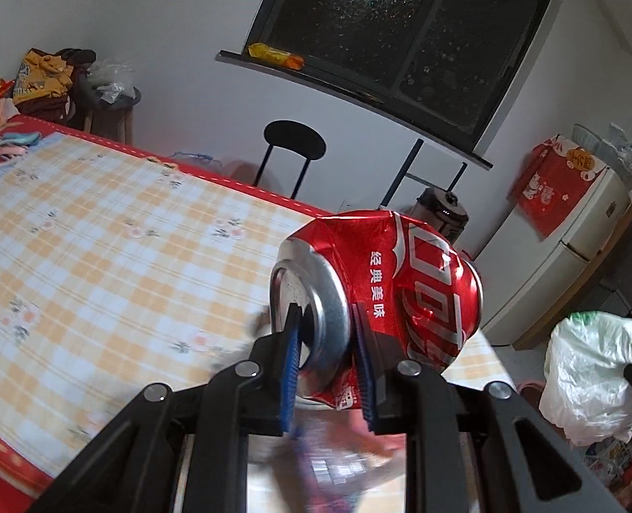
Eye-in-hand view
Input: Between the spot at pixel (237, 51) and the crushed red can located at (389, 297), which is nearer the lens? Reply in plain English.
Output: In the depth comparison of the crushed red can located at (389, 297) and the spot at pixel (237, 51), the closer one is the crushed red can located at (389, 297).
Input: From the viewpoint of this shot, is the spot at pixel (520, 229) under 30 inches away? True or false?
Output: false
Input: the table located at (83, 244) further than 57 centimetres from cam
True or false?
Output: false
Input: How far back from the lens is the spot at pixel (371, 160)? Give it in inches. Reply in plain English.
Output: The z-distance from the camera to the spot at pixel (371, 160) is 57.5 inches.
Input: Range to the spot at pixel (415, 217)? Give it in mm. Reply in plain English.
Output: From the lens, the spot at pixel (415, 217) is about 1393 millimetres away.
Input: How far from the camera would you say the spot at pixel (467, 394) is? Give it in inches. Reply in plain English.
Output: Relative to the camera, the spot at pixel (467, 394) sits at a depth of 2.6 inches.
